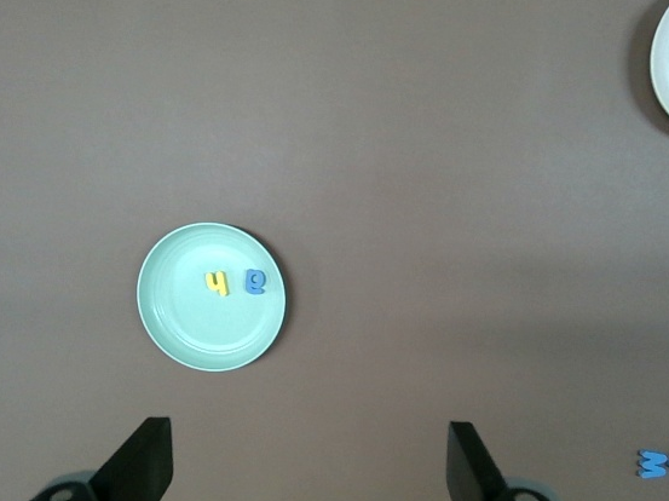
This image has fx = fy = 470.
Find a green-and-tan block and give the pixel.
No green-and-tan block in this image.

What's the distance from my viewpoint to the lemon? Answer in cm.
Not in frame.

Give the depth of the green plate relative to the camera. Answer in cm.
64.3

